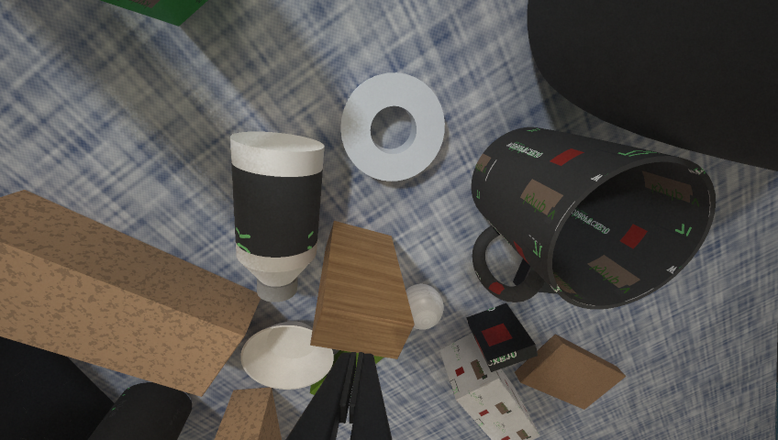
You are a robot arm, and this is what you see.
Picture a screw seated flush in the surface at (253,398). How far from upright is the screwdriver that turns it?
90 degrees
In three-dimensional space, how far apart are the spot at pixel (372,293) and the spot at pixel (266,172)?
9.3 cm
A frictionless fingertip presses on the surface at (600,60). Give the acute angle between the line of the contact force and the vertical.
84 degrees
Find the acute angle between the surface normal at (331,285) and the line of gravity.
90 degrees
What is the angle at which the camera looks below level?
64 degrees
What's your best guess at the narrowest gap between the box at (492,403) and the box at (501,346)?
0.8 cm
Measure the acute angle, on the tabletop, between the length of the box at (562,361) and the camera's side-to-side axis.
34 degrees
